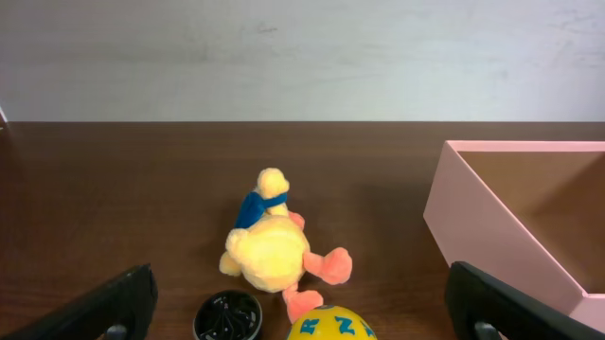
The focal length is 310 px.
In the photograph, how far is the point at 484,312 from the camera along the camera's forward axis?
7.6 cm

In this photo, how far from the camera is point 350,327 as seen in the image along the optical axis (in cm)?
18.6

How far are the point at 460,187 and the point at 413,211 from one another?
0.324 feet

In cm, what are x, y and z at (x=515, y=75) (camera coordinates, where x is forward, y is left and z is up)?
(58.7, -41.1, 18.3)

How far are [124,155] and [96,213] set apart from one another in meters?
0.151

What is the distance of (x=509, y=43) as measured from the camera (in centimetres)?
55.6

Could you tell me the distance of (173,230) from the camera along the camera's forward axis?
348mm

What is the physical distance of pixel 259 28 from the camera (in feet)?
1.741

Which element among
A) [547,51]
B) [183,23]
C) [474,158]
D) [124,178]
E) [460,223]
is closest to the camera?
[460,223]

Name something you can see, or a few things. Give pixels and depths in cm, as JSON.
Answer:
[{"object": "black round cap", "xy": [227, 317], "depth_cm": 23.1}, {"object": "yellow plush duck", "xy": [269, 248], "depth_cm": 25.7}, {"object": "yellow ball", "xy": [330, 325], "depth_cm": 18.7}]

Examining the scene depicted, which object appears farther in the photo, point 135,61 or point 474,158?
point 135,61

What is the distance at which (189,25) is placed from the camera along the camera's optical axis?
0.523 m

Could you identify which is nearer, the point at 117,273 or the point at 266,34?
the point at 117,273

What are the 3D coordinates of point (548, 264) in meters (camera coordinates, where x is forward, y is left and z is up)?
(0.190, -0.154, -0.059)

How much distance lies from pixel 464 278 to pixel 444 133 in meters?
0.555

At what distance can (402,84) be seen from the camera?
23.29 inches

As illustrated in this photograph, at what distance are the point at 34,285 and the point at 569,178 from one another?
1.858 feet

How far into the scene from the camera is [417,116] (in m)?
0.628
